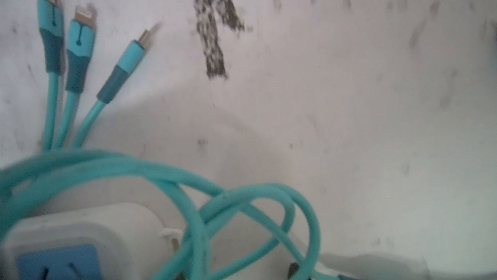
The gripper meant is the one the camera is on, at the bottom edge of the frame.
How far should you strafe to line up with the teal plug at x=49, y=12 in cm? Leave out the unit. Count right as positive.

-9.5

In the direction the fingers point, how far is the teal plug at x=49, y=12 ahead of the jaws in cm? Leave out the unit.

5.9

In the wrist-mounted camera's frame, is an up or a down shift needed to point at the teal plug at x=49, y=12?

up

